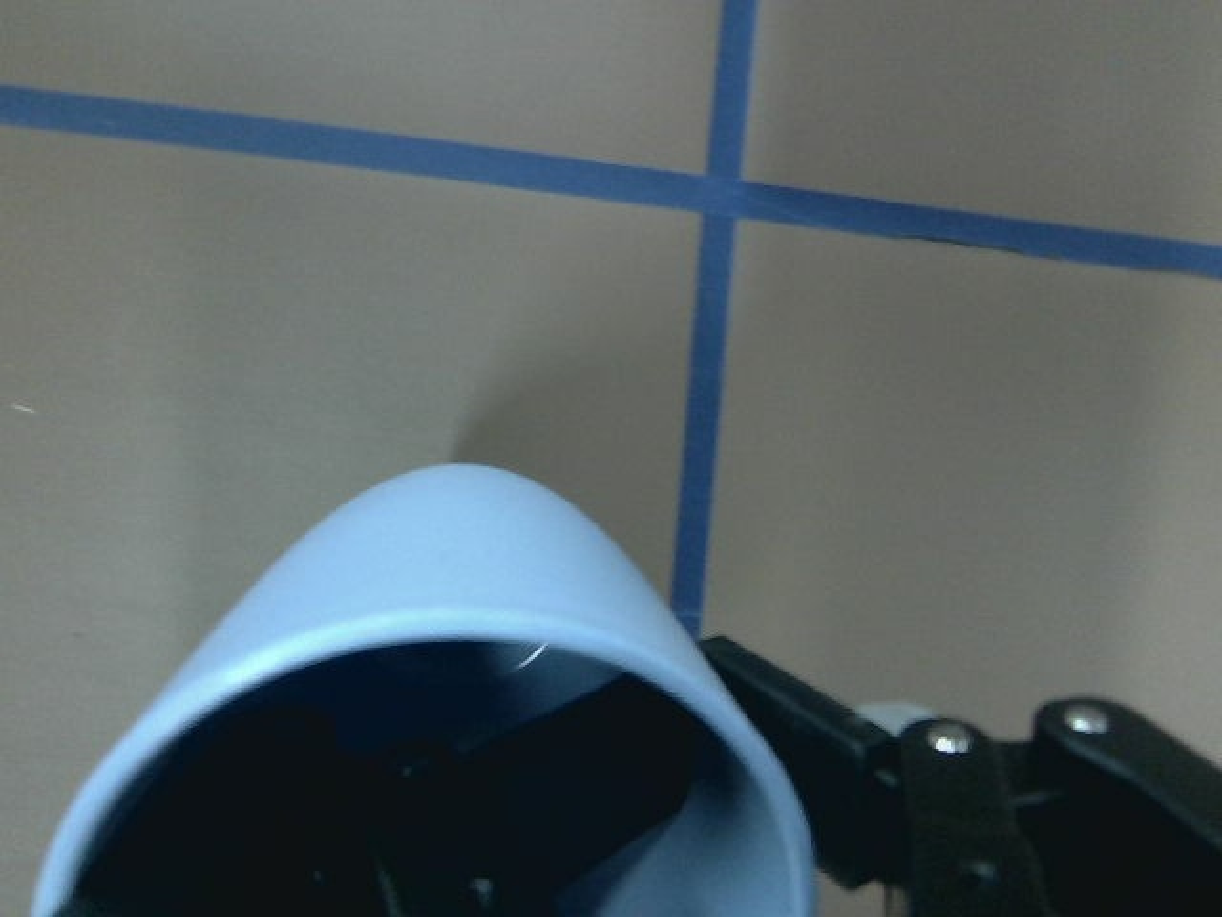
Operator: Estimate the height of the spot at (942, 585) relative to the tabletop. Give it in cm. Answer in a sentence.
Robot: It's 0.0 centimetres up.
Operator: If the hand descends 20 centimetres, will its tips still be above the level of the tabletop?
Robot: Nope
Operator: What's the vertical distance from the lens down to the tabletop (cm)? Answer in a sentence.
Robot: The camera is at 24.7 centimetres.
